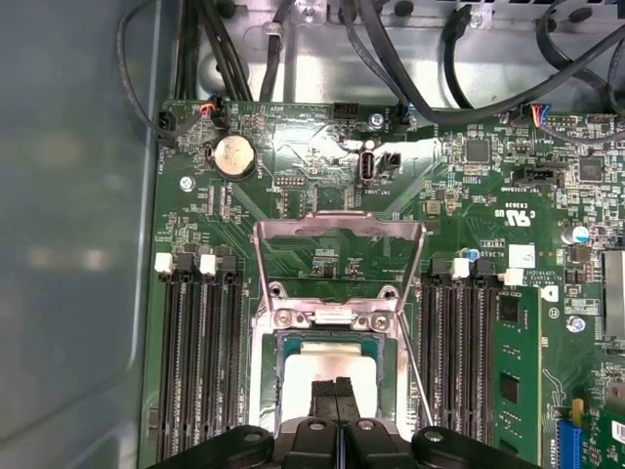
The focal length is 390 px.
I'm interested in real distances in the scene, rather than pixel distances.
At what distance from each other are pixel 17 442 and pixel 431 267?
168 mm

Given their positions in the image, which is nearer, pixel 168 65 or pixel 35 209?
pixel 35 209

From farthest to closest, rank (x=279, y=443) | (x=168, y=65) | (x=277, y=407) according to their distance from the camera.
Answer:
(x=168, y=65)
(x=277, y=407)
(x=279, y=443)

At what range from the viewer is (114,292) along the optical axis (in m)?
0.163

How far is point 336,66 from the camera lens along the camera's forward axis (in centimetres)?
21.5

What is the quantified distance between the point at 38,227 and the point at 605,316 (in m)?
0.243

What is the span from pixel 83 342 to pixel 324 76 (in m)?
0.173

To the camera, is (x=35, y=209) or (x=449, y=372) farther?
(x=449, y=372)

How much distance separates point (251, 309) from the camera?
0.189 m

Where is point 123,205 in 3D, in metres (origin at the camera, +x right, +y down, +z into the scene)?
(-0.081, -0.014, 0.168)

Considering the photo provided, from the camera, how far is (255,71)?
0.217m

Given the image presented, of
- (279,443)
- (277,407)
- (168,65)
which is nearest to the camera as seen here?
(279,443)

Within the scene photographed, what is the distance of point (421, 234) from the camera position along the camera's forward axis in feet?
0.609

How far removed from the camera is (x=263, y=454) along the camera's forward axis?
0.318 ft

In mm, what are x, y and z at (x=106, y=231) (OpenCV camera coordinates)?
(-82, -3, 155)

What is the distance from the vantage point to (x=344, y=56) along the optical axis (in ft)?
0.706

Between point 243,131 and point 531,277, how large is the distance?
0.162 m

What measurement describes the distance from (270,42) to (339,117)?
0.064m

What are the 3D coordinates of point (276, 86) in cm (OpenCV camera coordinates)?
(-1.9, -8.4, 21.5)

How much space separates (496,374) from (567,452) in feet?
0.166

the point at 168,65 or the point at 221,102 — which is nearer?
the point at 221,102

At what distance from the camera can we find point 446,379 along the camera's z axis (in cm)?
18.4

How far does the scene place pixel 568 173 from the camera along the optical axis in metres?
0.195
